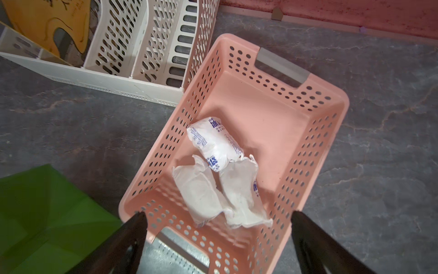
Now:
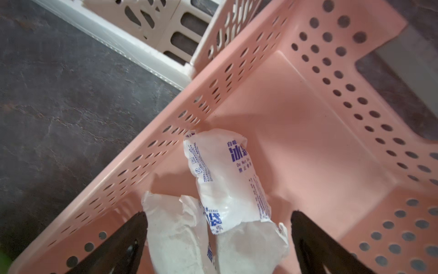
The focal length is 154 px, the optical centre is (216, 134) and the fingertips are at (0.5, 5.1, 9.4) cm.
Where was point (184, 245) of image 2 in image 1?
[201, 181]
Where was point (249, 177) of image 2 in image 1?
[224, 133]
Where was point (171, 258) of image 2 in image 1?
[196, 192]
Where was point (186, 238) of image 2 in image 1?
[201, 178]
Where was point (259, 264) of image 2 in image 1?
[244, 178]
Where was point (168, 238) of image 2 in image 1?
[191, 180]
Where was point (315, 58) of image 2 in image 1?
[240, 69]
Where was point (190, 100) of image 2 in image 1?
[185, 102]
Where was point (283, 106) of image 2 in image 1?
[236, 97]
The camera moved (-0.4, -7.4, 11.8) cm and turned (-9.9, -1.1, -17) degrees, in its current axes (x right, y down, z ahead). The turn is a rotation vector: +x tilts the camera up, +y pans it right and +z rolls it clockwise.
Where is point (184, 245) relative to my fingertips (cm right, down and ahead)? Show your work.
Same point in image 1: (201, 181)
Lens distortion: small
Without the rotation = (201, 181) rotated by (9.9, 1.1, 17) degrees = (196, 148)
Shift in y = 148 - 245 = -97 px
Pixels from centre = 148 - 134 = 14 px
Depth = (focal length · move down - pixels from centre · move ahead) / shift = (154 · (-7.4) - 14 · 11.8) / (-97) = (-1139.6 - 165.2) / (-97) = -1304.8 / (-97) = 13.5 cm
Right of the camera ≈ -2.8 cm
Down from the camera ≈ 9.1 cm
Offset = (right, down, depth) - fingertips = (-2.8, 9.1, 13.5) - (0.5, 5.1, 9.4) = (-3.3, 4.0, 4.1) cm
If I closed now, would that point be between the fingertips? no
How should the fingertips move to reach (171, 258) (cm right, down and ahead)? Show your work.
Same point in image 1: (196, 192)
Lens distortion: small
Without the rotation = (196, 192) rotated by (9.9, 1.1, 17) degrees = (188, 156)
Shift in y = 156 - 258 = -102 px
Pixels from centre = 156 - 134 = 22 px
Depth = (focal length · move down - pixels from centre · move ahead) / shift = (154 · (-7.4) - 22 · 11.8) / (-102) = (-1139.6 - 259.6) / (-102) = -1399.2 / (-102) = 13.7 cm
Right of the camera ≈ -4.0 cm
Down from the camera ≈ 10.4 cm
Offset = (right, down, depth) - fingertips = (-4.0, 10.4, 13.7) - (0.5, 5.1, 9.4) = (-4.5, 5.3, 4.3) cm
If I closed now, would that point be between the fingertips? no
